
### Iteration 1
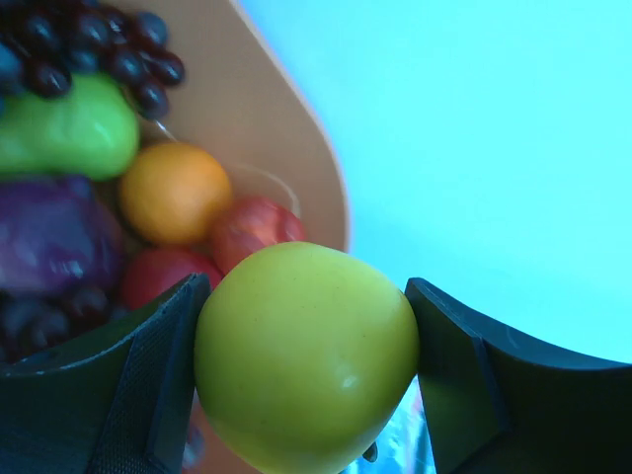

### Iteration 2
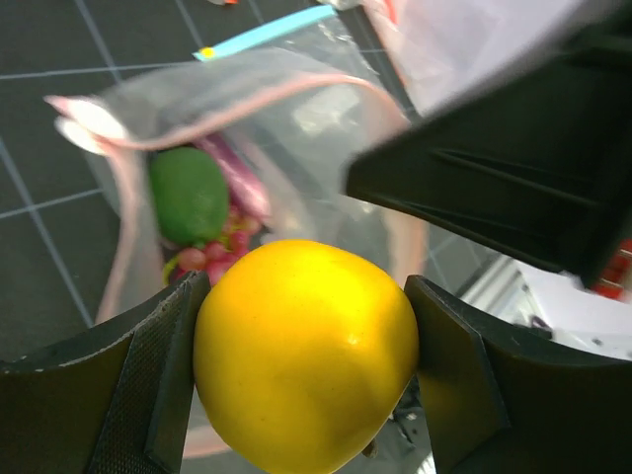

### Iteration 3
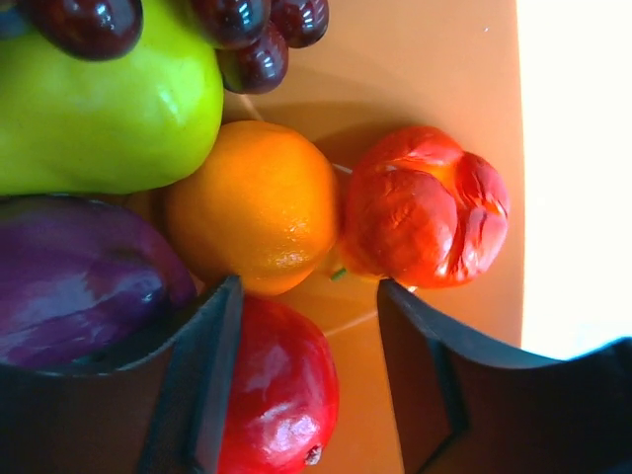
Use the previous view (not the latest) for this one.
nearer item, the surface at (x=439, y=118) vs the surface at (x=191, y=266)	The surface at (x=439, y=118).
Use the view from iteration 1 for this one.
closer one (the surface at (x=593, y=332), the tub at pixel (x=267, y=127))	The tub at pixel (x=267, y=127).
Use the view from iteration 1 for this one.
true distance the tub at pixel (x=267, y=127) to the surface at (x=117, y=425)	20 cm.
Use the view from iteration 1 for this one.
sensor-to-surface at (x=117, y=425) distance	8 cm.
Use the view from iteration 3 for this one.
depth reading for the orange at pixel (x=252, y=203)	12 cm.
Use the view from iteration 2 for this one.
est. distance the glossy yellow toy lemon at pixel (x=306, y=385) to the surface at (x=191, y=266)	21 cm.
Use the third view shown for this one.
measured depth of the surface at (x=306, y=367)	13 cm.
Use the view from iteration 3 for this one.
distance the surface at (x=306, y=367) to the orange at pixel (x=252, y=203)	6 cm.
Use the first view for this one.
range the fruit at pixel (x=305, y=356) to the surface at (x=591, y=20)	20 cm.
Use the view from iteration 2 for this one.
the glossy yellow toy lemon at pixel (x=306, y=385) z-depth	10 cm.
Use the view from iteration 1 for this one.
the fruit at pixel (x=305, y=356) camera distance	10 cm.
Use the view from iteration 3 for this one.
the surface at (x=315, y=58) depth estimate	13 cm.
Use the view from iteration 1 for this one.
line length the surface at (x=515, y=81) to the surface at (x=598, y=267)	20 cm.
